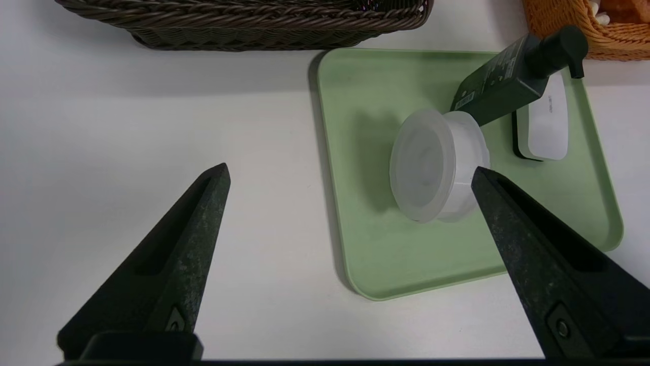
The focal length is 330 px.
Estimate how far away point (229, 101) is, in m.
0.327
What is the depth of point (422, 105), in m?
0.384
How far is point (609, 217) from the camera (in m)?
0.425
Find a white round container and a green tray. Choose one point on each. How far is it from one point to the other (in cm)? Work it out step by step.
White round container: at (439, 154), depth ≈ 27.9 cm
Green tray: at (407, 257), depth ≈ 34.2 cm
Gap in the image plane ≈ 10.2 cm
Depth gap = 34.2 - 27.9 = 6.3 cm
Distance = √(gap in the image plane² + depth gap²) = √(10.2² + 6.3²) = 12.0 cm
